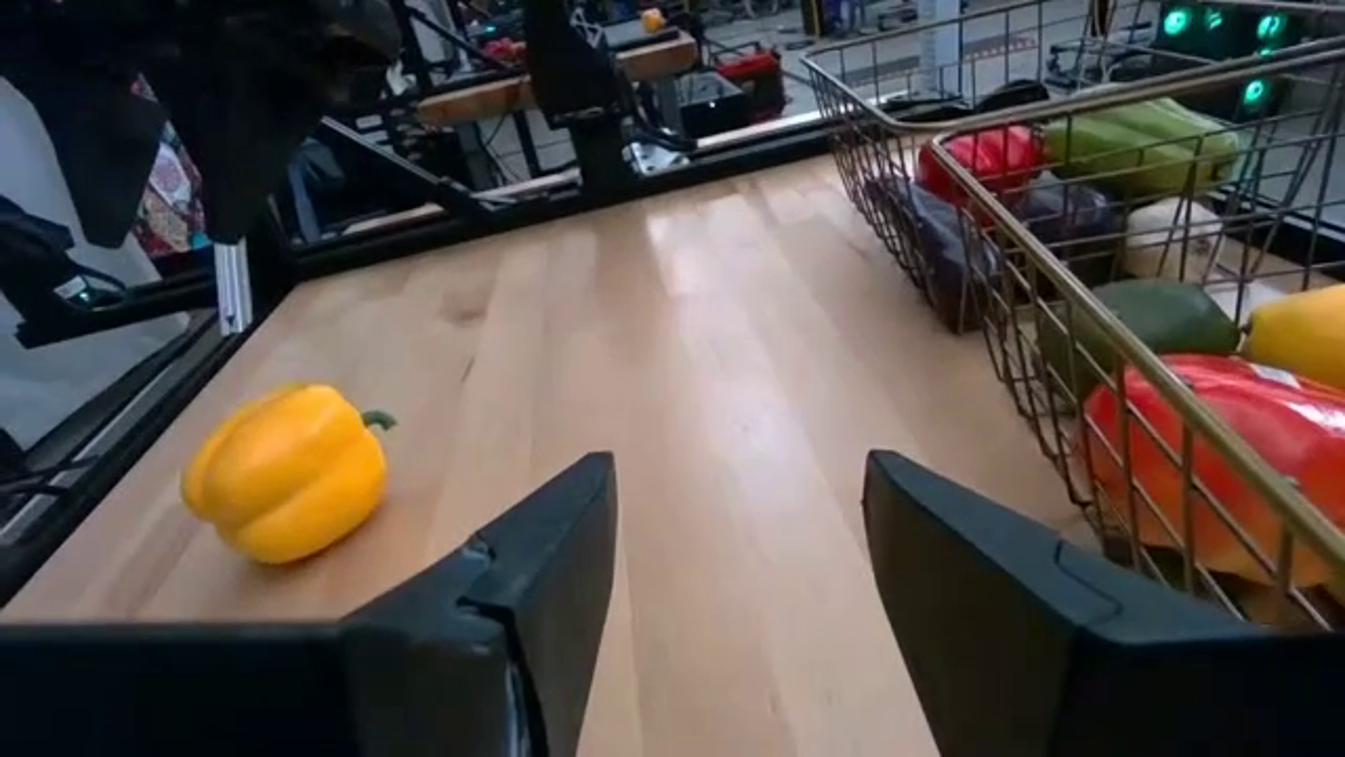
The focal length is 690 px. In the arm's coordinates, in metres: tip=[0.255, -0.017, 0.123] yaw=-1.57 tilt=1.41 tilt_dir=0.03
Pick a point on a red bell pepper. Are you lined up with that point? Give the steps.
Red bell pepper: pixel (1283, 408)
Going straight down, the gripper lands: below the image
Gap right in the image ≈ 0.156 m
Gap up in the image ≈ 0.080 m
Image right, in the arm's axes = (cos(yaw), sin(yaw)) = (cos(-1.57), sin(-1.57)) = (0.001, -1.000)
Image up, in the arm's axes = (-sin(yaw), cos(yaw)) = (1.000, 0.001)
Move = gap right * image right + gap up * image up = 0.156 * (0.001, -1.000) + 0.080 * (1.000, 0.001) = (0.080, -0.156) m
Goal = tip + move = (0.255, -0.017) + (0.080, -0.156) = (0.335, -0.173) m
Length of the move = sqrt(0.080^2 + (-0.156)^2) = 0.175 m
Lined up (within 0.02 m)? 0.175 >= 0.02, so no
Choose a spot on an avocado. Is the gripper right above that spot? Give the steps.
Avocado: pixel (1169, 314)
Going straight down, the gripper lands: below the image
Gap right in the image ≈ 0.183 m
Gap up in the image ≈ 0.171 m
Image right, in the arm's axes = (cos(yaw), sin(yaw)) = (cos(-1.57), sin(-1.57)) = (0.001, -1.000)
Image up, in the arm's axes = (-sin(yaw), cos(yaw)) = (1.000, 0.001)
Move = gap right * image right + gap up * image up = 0.183 * (0.001, -1.000) + 0.171 * (1.000, 0.001) = (0.171, -0.183) m
Goal = tip + move = (0.255, -0.017) + (0.171, -0.183) = (0.426, -0.200) m
Length of the move = sqrt(0.171^2 + (-0.183)^2) = 0.250 m
Lined up (within 0.02 m)? 0.250 >= 0.02, so no
